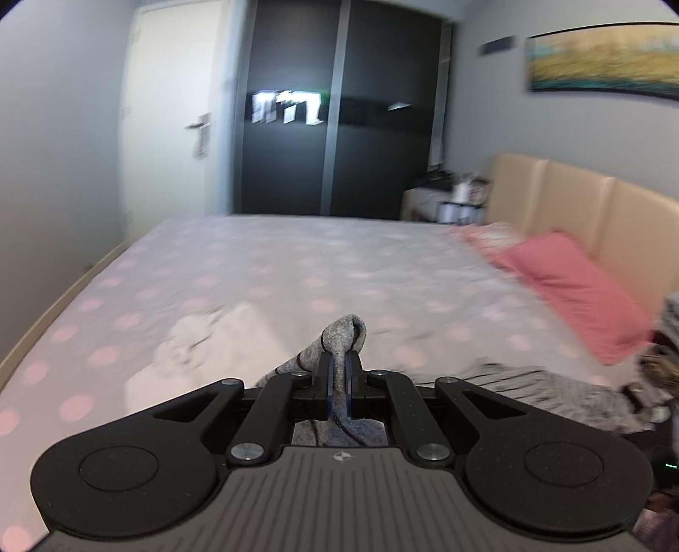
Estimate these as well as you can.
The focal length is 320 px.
**Question:** How long would a straight line from pixel column 576, row 128 to pixel column 585, row 116 be in meters?
**Answer:** 0.09

**Question:** i need the depth for the spotted bedspread at column 297, row 272
Answer in meters.
**Answer:** 0.99

**Question:** Now determine: the pink pillow at column 569, row 289 or the dark wardrobe at column 340, row 111, which is farther from the camera?
**Answer:** dark wardrobe

**Question:** Which sits further from the lens, pixel column 183, row 197 or pixel column 436, row 253?
**Answer:** pixel column 183, row 197

**Question:** Camera distance of pixel column 420, row 404 in meters?
**Answer:** 0.08

